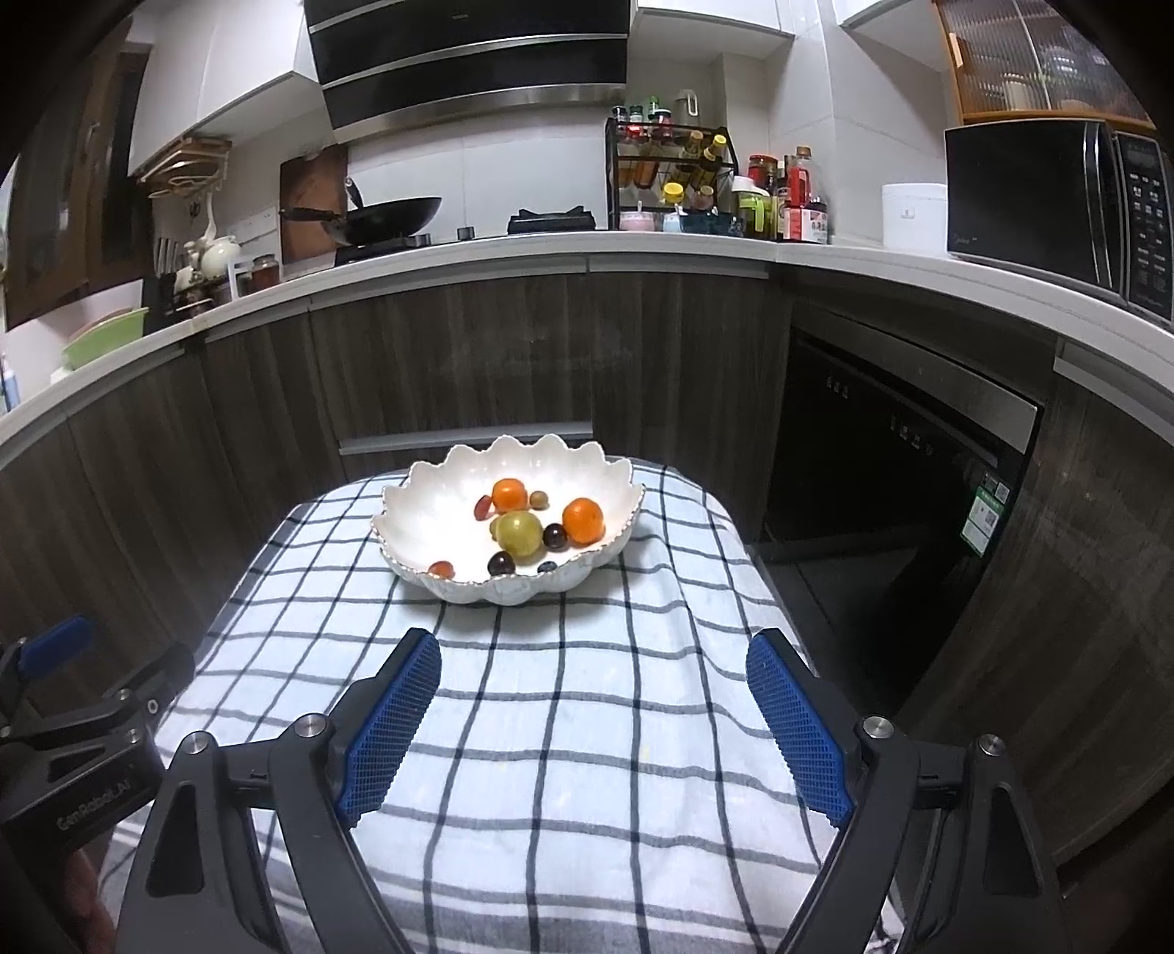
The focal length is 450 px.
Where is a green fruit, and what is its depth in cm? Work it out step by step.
Location: (519, 531)
Opposite edges: (519, 511), (519, 558)
Size in pixels = 558 - 511 = 47 px
Physical size ≈ 4.7 cm
Depth = focal length · physical size / size in pixels = 450 · 4.7 / 47 = 45.0 cm
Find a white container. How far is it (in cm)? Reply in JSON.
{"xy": [915, 207], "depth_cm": 55.3}
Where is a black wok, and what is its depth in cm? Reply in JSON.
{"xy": [389, 220], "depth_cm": 83.7}
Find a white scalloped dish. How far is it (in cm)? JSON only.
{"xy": [425, 521], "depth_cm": 50.0}
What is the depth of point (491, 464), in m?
0.571
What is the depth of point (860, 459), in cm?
60.7
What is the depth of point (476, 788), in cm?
25.1
